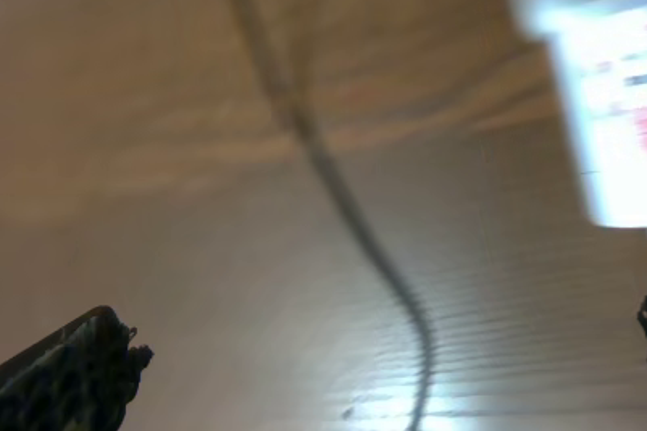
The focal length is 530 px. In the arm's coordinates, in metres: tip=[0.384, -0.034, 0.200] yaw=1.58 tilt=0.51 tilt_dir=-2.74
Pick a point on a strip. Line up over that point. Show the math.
Strip: pixel (633, 63)
Spot straight below the gripper: (446, 215)
Offset right in the image ≈ 0.093 m
Offset up in the image ≈ 0.079 m
Image right, in the arm's axes = (cos(yaw), sin(yaw)) = (cos(1.58), sin(1.58)) = (-0.009, 1.000)
Image up, in the arm's axes = (-sin(yaw), cos(yaw)) = (-1.000, -0.009)
Move = offset right × image right + offset up × image up = 0.093 × (-0.009, 1.000) + 0.079 × (-1.000, -0.009) = (-0.080, 0.092) m
Goal = tip + move = (0.384, -0.034) + (-0.080, 0.092) = (0.304, 0.058) m
Length of the move = √((-0.080)² + 0.092²) = 0.122 m
Lined up before moving (within 0.02 m)? 0.122 ≥ 0.02, so no
